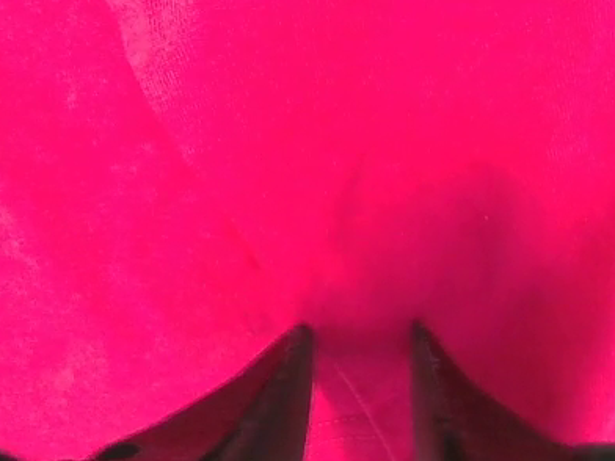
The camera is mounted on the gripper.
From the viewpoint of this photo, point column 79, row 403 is 15 cm away.
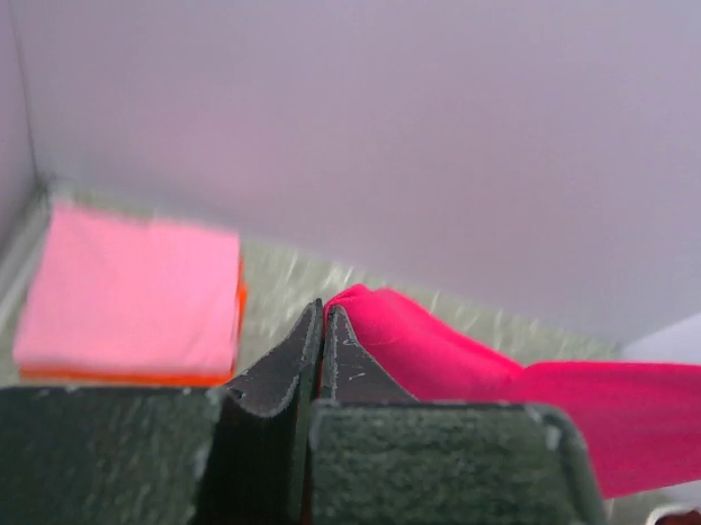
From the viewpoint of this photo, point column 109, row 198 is 66 cm away.
